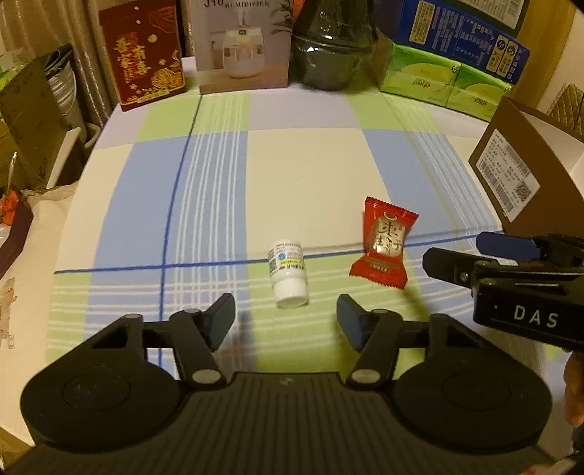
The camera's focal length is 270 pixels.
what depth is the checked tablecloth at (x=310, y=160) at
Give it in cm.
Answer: 28.2 centimeters.
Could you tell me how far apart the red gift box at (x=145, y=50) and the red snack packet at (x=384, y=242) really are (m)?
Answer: 0.360 meters.
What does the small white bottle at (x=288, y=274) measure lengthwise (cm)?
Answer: 5.0 centimeters.
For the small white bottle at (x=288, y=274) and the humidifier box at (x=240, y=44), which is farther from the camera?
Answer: The humidifier box.
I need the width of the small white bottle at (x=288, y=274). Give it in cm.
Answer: 2.6 centimeters.
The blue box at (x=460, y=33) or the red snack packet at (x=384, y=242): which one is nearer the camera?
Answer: The red snack packet.
